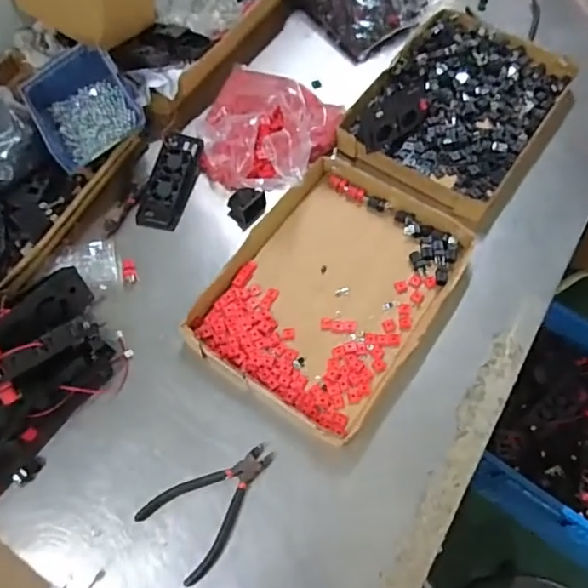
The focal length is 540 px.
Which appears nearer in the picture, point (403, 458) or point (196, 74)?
point (403, 458)

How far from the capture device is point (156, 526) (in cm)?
55.2

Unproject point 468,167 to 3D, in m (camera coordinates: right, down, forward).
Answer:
(0.239, -0.174, 0.746)

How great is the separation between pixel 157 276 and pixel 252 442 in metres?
0.247

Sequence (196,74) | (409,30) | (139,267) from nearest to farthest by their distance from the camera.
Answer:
1. (139,267)
2. (196,74)
3. (409,30)

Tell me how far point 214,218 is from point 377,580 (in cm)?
46.5

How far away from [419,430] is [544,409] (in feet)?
2.389

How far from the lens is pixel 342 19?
2.807 feet

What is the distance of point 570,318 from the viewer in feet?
4.112

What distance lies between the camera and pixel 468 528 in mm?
1343

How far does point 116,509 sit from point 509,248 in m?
0.555

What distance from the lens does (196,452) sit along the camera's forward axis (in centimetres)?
58.9

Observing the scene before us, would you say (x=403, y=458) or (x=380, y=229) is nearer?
(x=403, y=458)

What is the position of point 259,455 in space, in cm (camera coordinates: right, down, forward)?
(-3.7, 17.3, 57.5)

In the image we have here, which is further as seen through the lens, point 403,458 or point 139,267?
point 139,267

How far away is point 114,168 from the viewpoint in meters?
0.726

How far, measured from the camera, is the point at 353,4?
0.848 metres

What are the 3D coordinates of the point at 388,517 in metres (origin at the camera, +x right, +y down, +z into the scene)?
(0.098, 0.232, 0.561)

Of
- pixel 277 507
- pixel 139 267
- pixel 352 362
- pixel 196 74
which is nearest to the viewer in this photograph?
pixel 277 507

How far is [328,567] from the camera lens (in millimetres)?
536

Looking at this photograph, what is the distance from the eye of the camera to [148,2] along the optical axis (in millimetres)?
758

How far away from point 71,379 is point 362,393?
1.065 ft

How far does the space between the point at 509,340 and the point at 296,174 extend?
328 millimetres
